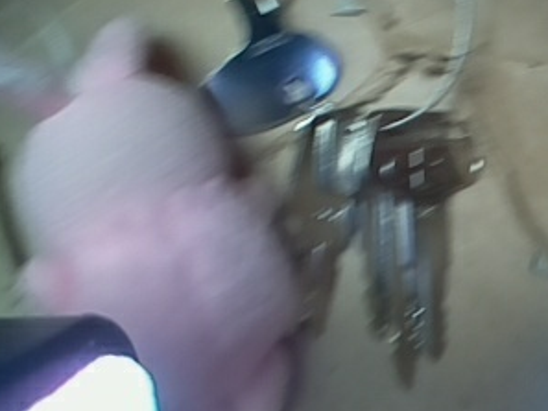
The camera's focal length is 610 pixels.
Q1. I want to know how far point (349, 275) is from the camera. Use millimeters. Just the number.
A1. 142

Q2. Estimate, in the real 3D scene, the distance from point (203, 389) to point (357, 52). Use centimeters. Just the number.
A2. 8

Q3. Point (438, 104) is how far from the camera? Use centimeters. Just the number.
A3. 14

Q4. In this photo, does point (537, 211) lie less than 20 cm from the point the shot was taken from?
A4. yep

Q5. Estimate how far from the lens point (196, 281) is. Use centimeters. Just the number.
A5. 11

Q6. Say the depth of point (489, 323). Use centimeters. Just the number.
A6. 14

